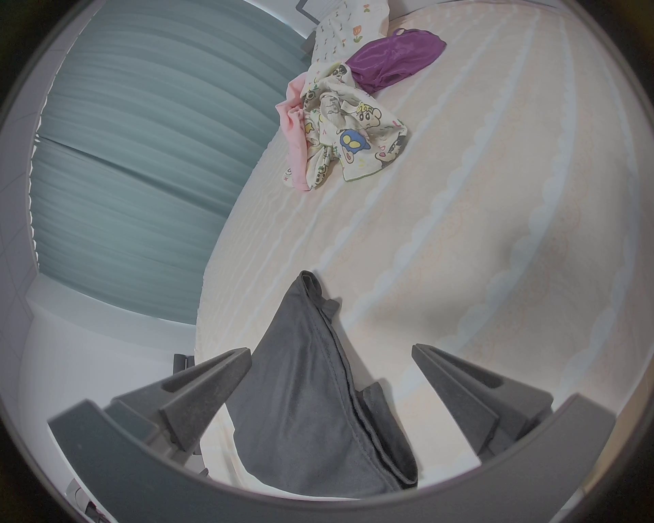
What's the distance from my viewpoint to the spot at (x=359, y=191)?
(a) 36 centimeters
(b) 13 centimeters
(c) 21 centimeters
c
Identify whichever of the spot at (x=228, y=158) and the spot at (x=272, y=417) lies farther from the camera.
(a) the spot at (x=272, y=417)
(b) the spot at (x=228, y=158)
b
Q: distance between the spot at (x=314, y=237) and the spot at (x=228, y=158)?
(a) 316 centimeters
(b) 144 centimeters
b
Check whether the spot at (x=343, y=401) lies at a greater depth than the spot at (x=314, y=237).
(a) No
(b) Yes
a
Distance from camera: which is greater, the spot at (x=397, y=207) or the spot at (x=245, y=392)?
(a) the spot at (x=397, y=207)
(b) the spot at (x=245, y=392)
b
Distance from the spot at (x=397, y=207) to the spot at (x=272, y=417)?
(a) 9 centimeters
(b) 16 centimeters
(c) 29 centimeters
c
